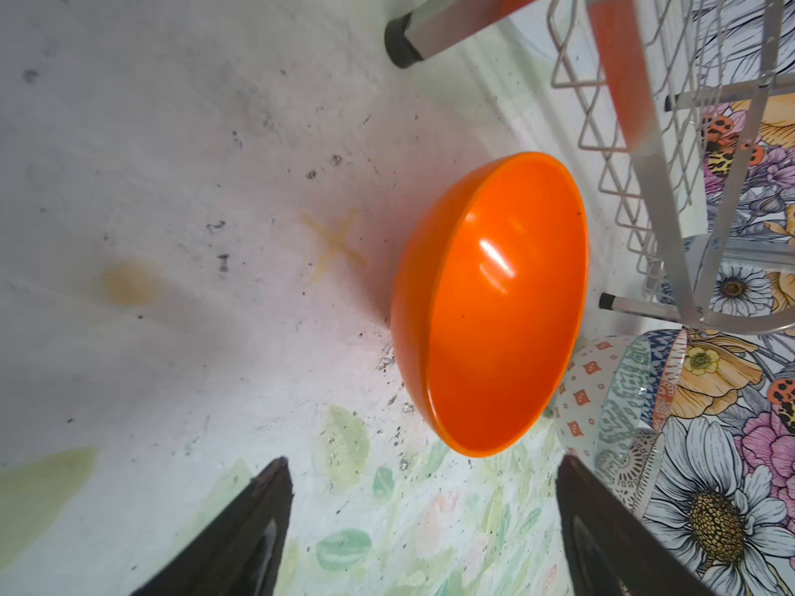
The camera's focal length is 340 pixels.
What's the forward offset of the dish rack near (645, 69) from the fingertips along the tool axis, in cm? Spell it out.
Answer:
Five centimetres.
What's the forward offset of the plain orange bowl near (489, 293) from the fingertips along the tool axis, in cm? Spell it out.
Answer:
Ten centimetres.
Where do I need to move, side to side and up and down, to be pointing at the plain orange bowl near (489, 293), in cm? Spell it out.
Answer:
Right by four centimetres; up by zero centimetres.
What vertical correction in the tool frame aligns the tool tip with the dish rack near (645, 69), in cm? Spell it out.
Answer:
Up by ten centimetres.
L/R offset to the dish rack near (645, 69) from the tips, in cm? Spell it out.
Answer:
Right by seven centimetres.
